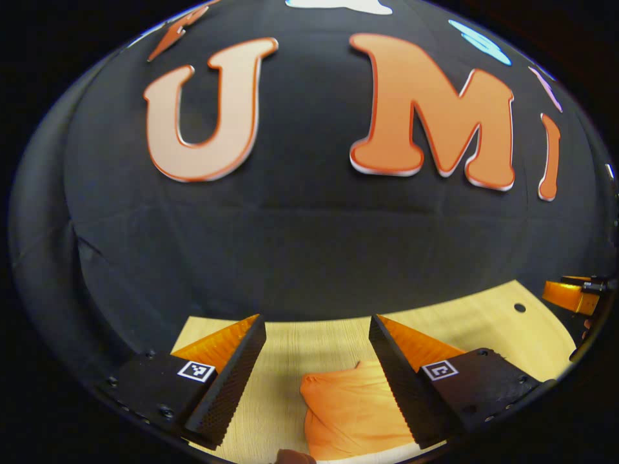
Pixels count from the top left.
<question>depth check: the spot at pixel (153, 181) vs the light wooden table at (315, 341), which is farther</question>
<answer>the light wooden table at (315, 341)</answer>
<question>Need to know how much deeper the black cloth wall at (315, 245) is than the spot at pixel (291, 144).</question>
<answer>9.2 centimeters</answer>
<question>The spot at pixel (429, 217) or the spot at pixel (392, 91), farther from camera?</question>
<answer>the spot at pixel (429, 217)</answer>
